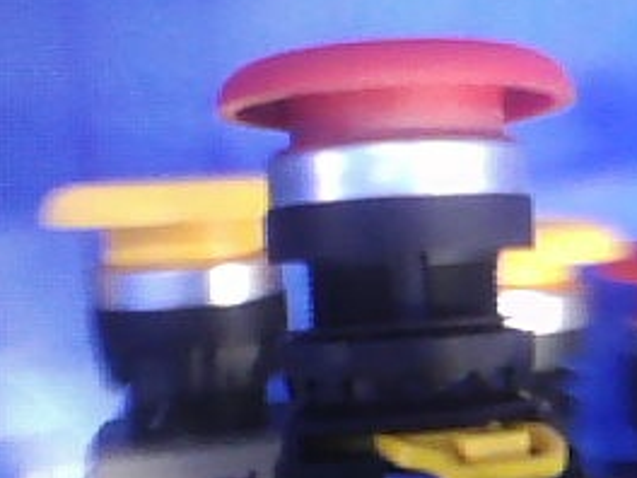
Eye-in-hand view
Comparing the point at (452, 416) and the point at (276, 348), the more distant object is the point at (276, 348).
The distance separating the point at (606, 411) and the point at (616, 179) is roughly 1.9 in.
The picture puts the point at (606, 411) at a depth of 7.8 in.
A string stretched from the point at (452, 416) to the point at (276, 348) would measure 3.3 in.
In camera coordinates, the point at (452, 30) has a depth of 8.8 in.
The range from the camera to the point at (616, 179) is 8.7 in.
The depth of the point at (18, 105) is 8.5 in.
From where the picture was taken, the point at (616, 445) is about 7.8 in away.
